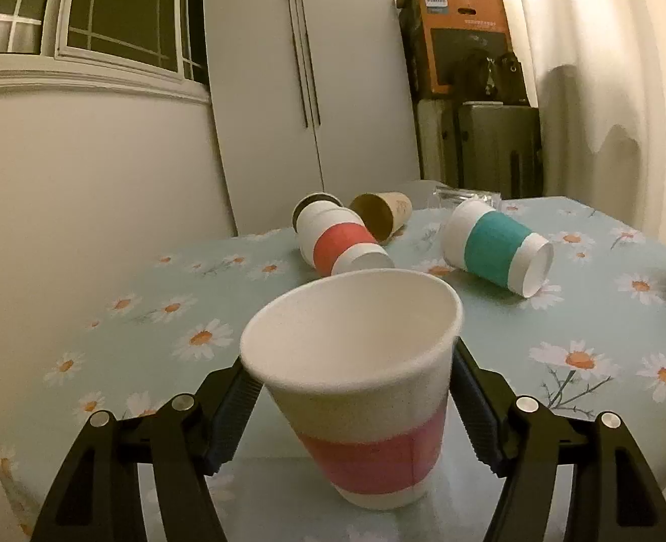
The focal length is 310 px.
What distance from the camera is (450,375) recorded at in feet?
0.324

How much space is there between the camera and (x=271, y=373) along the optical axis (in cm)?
7.9

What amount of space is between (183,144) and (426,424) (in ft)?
4.556

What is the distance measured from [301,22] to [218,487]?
1.689 meters

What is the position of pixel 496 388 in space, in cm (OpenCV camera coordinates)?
(4.7, 3.5, 7.8)

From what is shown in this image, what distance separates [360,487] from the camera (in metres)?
0.098

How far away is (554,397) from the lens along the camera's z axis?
0.452 ft

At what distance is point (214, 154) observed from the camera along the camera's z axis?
1466 mm

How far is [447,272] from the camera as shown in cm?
30.4

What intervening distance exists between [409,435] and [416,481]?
39 millimetres

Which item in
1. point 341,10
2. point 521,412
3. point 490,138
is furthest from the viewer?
point 341,10

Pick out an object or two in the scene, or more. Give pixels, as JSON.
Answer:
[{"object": "pink band", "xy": [376, 463]}]

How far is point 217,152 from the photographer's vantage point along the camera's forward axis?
59.38 inches

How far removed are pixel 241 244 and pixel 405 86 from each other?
4.185 feet

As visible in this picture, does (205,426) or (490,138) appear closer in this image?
(205,426)

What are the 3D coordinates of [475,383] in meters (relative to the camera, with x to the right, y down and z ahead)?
(0.042, 0.034, 0.083)

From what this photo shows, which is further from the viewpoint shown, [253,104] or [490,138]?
[253,104]

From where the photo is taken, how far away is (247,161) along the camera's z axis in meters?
1.477
